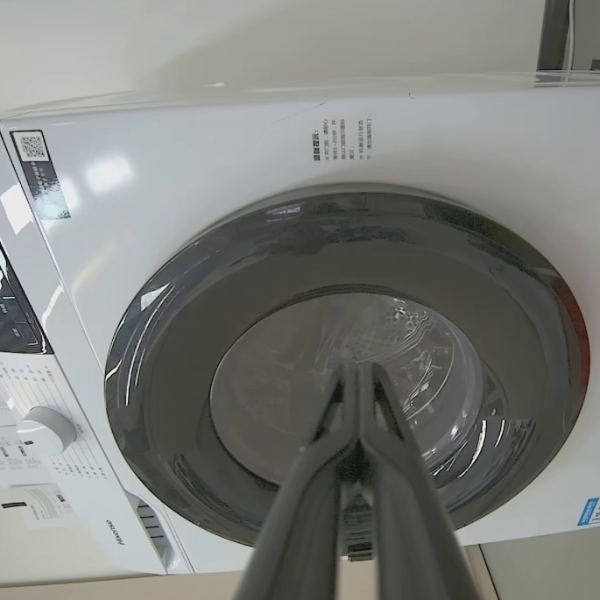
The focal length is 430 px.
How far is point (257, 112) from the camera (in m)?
0.335
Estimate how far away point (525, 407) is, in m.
0.470
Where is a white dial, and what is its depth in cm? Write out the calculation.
Location: (45, 428)
Edges: (26, 414), (66, 447)
Size in the image = √((66 - 26)² + (447 - 414)²) = 52 px
Real size ≈ 5.6 cm
Depth = focal length · real size / size in the image = 430 · 5.6 / 52 = 46.3 cm
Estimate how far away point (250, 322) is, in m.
0.394
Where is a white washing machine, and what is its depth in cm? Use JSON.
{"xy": [492, 231], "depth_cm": 35.5}
